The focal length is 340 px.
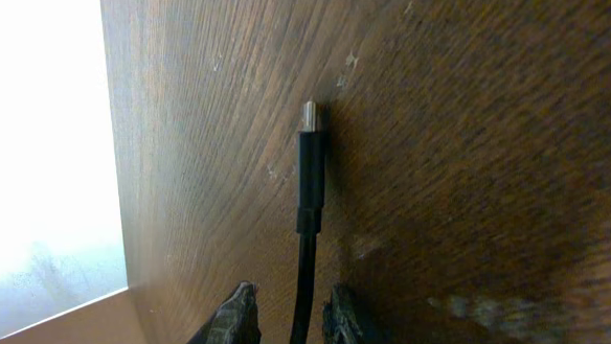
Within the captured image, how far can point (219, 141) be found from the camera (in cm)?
14.8

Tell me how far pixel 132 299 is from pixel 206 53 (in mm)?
879

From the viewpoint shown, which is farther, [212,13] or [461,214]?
[212,13]

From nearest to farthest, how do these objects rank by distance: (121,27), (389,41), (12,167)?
(389,41) → (121,27) → (12,167)

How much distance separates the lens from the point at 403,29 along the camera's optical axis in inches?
2.55

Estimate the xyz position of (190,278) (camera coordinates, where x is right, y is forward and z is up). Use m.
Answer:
(-0.086, 0.252, -0.081)

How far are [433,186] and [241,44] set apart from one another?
8.0 cm

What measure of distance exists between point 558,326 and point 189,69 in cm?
15.6

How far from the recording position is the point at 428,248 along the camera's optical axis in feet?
0.236

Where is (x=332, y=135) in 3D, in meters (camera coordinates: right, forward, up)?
(0.007, 0.088, 0.009)

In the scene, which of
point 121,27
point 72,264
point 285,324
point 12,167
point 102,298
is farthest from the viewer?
point 102,298

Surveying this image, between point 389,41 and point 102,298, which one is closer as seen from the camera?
point 389,41

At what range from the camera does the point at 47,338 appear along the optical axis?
0.751 meters

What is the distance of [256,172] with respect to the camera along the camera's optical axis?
12.6 cm

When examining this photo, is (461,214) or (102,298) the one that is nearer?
(461,214)

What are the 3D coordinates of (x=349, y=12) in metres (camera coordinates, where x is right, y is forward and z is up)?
(0.010, 0.074, 0.035)

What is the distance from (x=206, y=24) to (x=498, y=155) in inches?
4.59

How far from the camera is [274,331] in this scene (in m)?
0.148

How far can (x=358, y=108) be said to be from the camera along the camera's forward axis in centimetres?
7.9

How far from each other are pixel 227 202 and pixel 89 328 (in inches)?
34.39

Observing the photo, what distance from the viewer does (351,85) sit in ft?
0.259

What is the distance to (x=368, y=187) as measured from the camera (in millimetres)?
82

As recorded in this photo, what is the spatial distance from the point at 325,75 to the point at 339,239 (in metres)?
0.045
